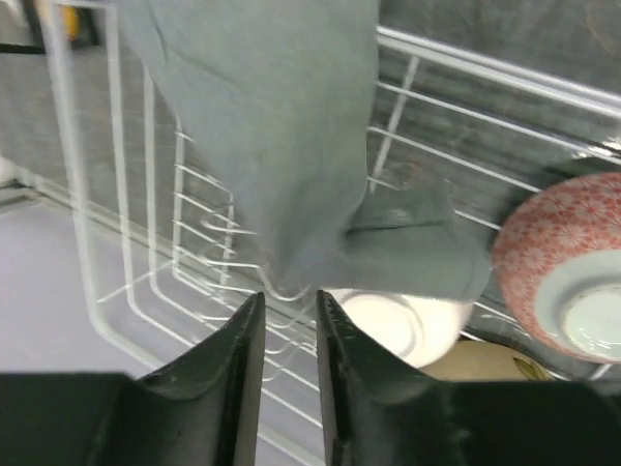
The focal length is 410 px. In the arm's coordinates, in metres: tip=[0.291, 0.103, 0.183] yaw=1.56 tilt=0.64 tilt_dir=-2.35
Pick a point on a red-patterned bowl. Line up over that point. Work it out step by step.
Red-patterned bowl: pixel (564, 280)
Spot straight below the gripper: (408, 181)
Offset right in the image ≈ 0.098 m
Offset up in the image ≈ -0.023 m
Image right, in the arm's axes = (cos(yaw), sin(yaw)) = (cos(1.56), sin(1.56)) = (0.011, 1.000)
Image up, in the arm's axes = (-sin(yaw), cos(yaw)) = (-1.000, 0.011)
Move = offset right · image right + offset up · image up = 0.098 · (0.011, 1.000) + (-0.023) · (-1.000, 0.011) = (0.024, 0.098) m
Goal = tip + move = (0.291, 0.103) + (0.024, 0.098) = (0.315, 0.201) m
Length of the move = √(0.024² + 0.098²) = 0.101 m
Lined up before the move (within 0.02 m)? 0.101 ≥ 0.02, so no
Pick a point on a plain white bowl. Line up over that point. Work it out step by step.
Plain white bowl: pixel (398, 321)
Spot straight below the gripper: (408, 181)
Offset right in the image ≈ 0.018 m (as if seen from straight overhead; perspective puts the point's pixel left of the landing spot)
Offset up in the image ≈ -0.075 m
Image right, in the arm's axes = (cos(yaw), sin(yaw)) = (cos(1.56), sin(1.56)) = (0.011, 1.000)
Image up, in the arm's axes = (-sin(yaw), cos(yaw)) = (-1.000, 0.011)
Move = offset right · image right + offset up · image up = 0.018 · (0.011, 1.000) + (-0.075) · (-1.000, 0.011) = (0.075, 0.017) m
Goal = tip + move = (0.291, 0.103) + (0.075, 0.017) = (0.366, 0.120) m
Length of the move = √(0.075² + 0.017²) = 0.077 m
Lined up before the move (within 0.02 m)? 0.077 ≥ 0.02, so no
